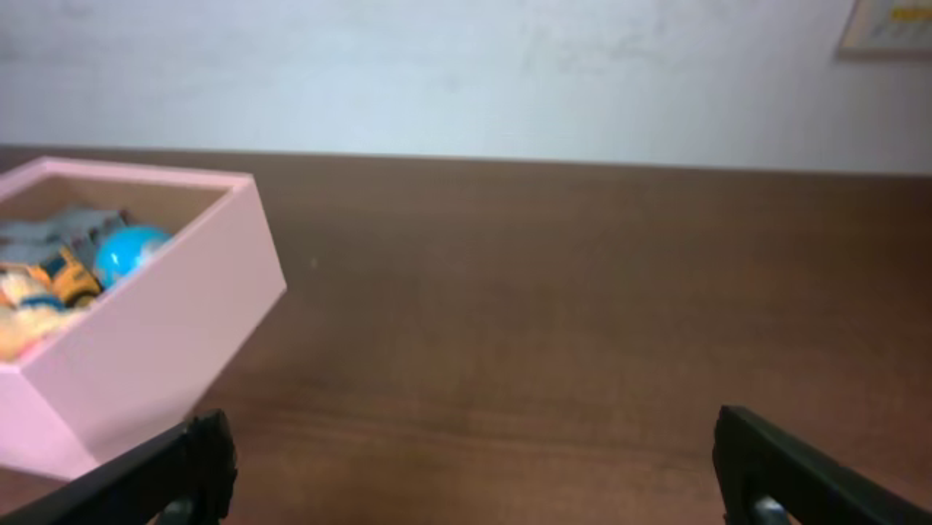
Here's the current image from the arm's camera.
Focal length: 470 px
Sideways adjustment for the blue ball located at (127, 248)?
Left: 242 mm
Give the along-axis distance from the fingertip plane to the blue ball located at (127, 248).
236 mm
